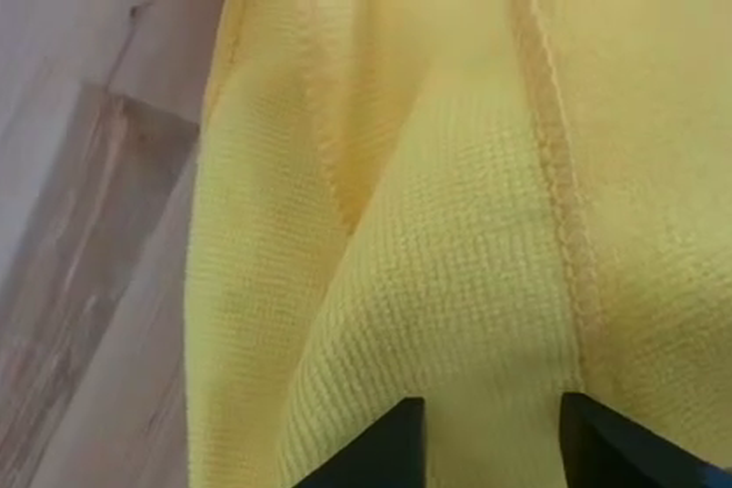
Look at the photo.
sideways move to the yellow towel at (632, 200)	right: 1.0 in
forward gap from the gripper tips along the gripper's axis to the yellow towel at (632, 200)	0.4 in
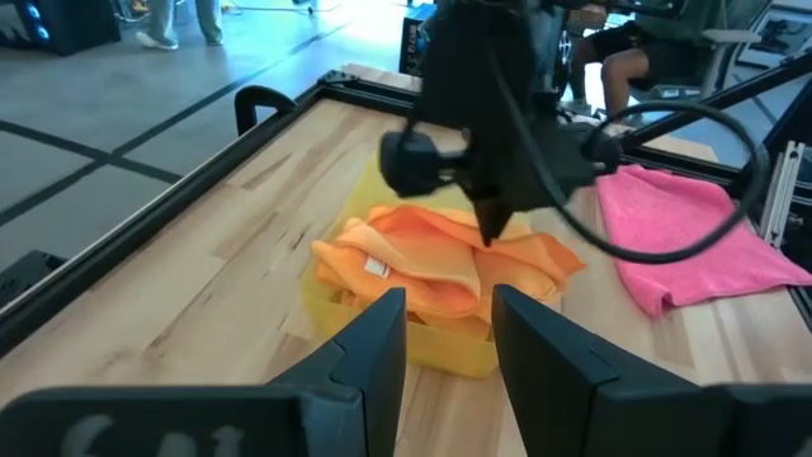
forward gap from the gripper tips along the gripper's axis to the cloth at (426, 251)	9.3 in
